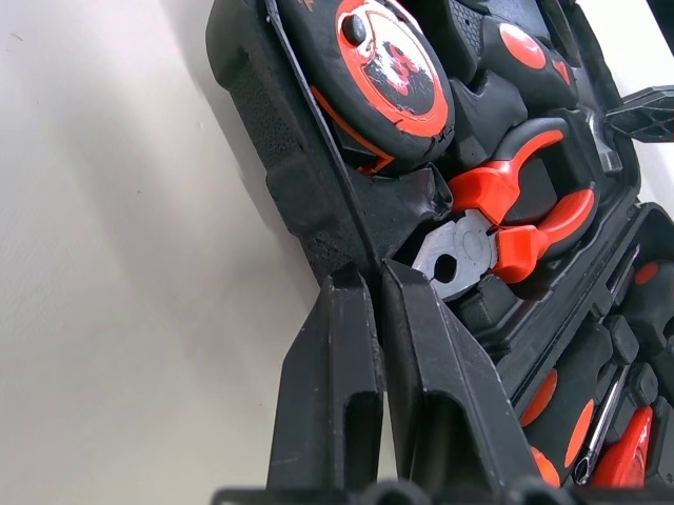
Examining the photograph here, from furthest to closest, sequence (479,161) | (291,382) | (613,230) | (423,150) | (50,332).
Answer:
(613,230) > (479,161) > (423,150) > (50,332) > (291,382)

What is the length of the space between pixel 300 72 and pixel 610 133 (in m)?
0.20

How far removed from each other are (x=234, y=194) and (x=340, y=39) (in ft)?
0.16

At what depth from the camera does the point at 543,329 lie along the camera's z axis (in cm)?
13.8

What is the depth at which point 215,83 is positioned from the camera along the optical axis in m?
0.12

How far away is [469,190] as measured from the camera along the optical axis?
0.449ft

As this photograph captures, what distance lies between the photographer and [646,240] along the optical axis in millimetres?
213

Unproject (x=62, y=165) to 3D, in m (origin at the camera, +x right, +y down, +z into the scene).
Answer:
(-0.064, -0.021, 0.097)

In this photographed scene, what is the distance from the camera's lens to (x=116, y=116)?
10.6cm

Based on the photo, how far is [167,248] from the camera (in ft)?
0.34

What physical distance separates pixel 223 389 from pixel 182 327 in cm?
1.9

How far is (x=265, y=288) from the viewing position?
11.7cm

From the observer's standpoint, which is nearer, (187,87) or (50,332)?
(50,332)

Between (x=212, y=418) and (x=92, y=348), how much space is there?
32mm

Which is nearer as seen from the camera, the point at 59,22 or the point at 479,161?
the point at 59,22

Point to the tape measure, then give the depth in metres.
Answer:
[390, 74], 0.111 metres

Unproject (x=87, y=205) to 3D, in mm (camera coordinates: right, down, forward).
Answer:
(-59, -11, 97)

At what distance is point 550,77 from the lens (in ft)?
0.57
